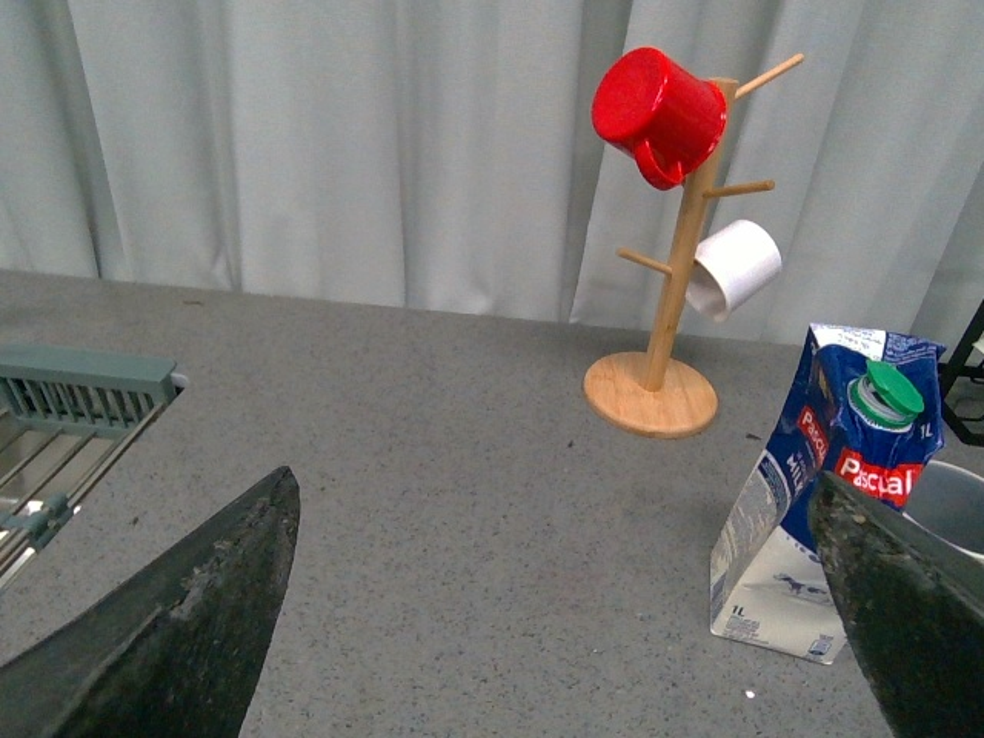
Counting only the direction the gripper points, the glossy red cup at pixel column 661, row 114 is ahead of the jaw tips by 13.9 inches.
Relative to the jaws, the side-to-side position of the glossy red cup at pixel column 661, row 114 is 4.0 inches to the right.
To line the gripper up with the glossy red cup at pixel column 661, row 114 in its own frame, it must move 0.7 inches up.
